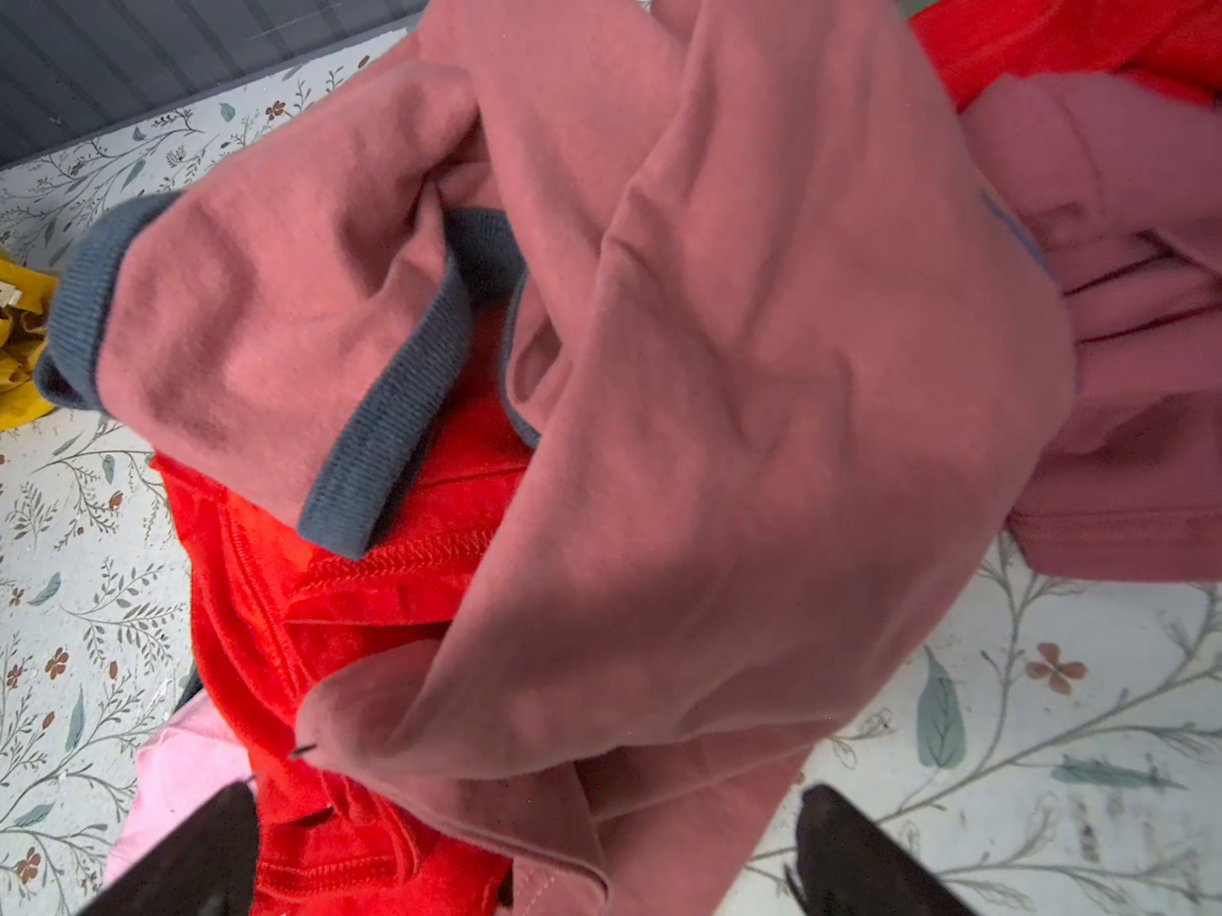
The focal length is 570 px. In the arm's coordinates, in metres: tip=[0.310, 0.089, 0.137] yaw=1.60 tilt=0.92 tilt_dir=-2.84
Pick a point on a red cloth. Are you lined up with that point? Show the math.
Red cloth: at (1193, 47)
Spot straight below the gripper: (618, 787)
Gap right in the picture ≈ 0.183 m
Gap up in the picture ≈ 0.181 m
Picture right, in the arm's axes = (cos(yaw), sin(yaw)) = (cos(1.60), sin(1.60)) = (-0.029, 1.000)
Picture up, in the arm's axes = (-sin(yaw), cos(yaw)) = (-1.000, -0.029)
Move = gap right × picture right + gap up × picture up = 0.183 × (-0.029, 1.000) + 0.181 × (-1.000, -0.029) = (-0.186, 0.178) m
Target = tip + move = (0.310, 0.089) + (-0.186, 0.178) = (0.124, 0.267) m
Length of the move = √((-0.186)² + 0.178²) = 0.257 m
Lined up (within 0.02 m)? 0.257 ≥ 0.02, so no
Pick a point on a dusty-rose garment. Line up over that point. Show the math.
Dusty-rose garment: at (790, 345)
Spot straight below the gripper: (618, 787)
Gap right in the picture ≈ 0.059 m
Gap up in the picture ≈ 0.091 m
Picture right, in the arm's axes = (cos(yaw), sin(yaw)) = (cos(1.60), sin(1.60)) = (-0.029, 1.000)
Picture up, in the arm's axes = (-sin(yaw), cos(yaw)) = (-1.000, -0.029)
Move = gap right × picture right + gap up × picture up = 0.059 × (-0.029, 1.000) + 0.091 × (-1.000, -0.029) = (-0.093, 0.056) m
Target = tip + move = (0.310, 0.089) + (-0.093, 0.056) = (0.217, 0.145) m
Length of the move = √((-0.093)² + 0.056²) = 0.109 m
Already lined up (within 0.02 m)? 0.109 ≥ 0.02, so no
